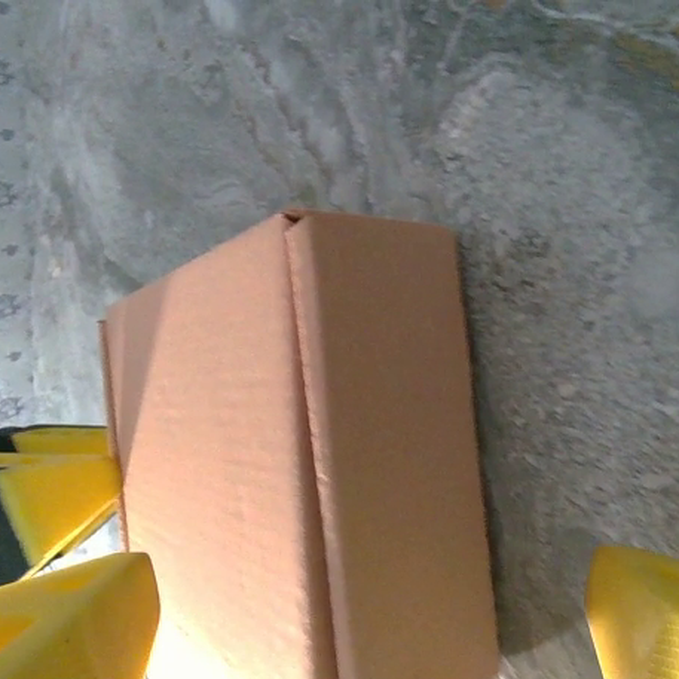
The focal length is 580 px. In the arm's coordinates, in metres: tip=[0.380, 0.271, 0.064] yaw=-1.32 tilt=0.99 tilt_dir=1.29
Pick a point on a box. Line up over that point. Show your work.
Box: at (290, 387)
Where the gripper would land: (542, 523)
Error right in the image ≈ -0.022 m
Error up in the image ≈ 0.030 m
Image right, in the arm's axes = (cos(yaw), sin(yaw)) = (cos(-1.32), sin(-1.32)) = (0.248, -0.969)
Image up, in the arm's axes = (-sin(yaw), cos(yaw)) = (0.969, 0.248)
Move = error right × image right + error up × image up = -0.022 × (0.248, -0.969) + 0.030 × (0.969, 0.248) = (0.024, 0.029) m
Target = tip + move = (0.380, 0.271) + (0.024, 0.029) = (0.404, 0.300) m
Length of the move = √(0.024² + 0.029²) = 0.038 m
Lined up before moving (within 0.02 m)? 0.038 ≥ 0.02, so no
